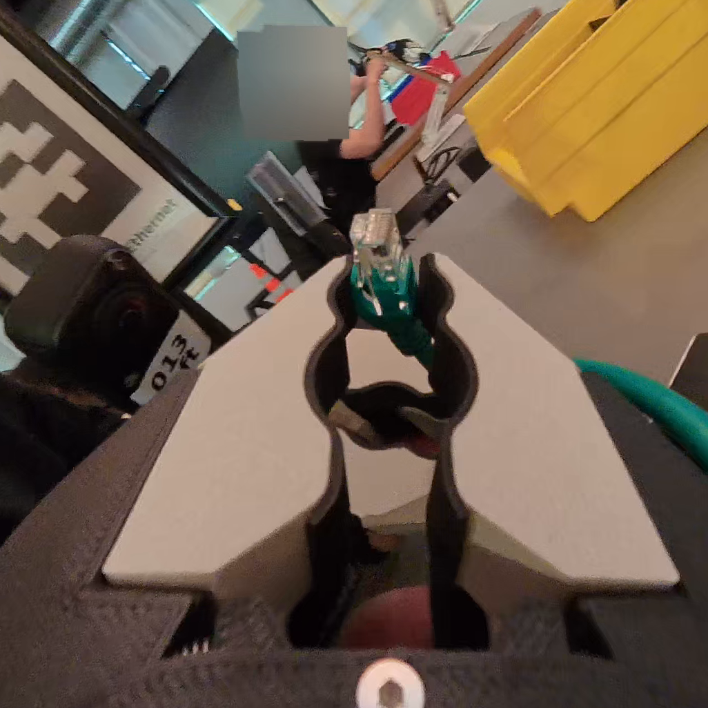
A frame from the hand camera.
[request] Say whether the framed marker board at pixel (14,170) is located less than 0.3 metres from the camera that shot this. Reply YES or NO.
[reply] NO.
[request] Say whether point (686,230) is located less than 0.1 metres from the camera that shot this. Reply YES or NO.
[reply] NO.
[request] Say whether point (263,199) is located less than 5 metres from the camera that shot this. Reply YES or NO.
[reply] YES.
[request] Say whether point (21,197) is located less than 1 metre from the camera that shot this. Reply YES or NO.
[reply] YES.
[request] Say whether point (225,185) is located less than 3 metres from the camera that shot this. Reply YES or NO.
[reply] NO.
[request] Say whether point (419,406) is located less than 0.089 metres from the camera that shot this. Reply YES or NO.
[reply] NO.
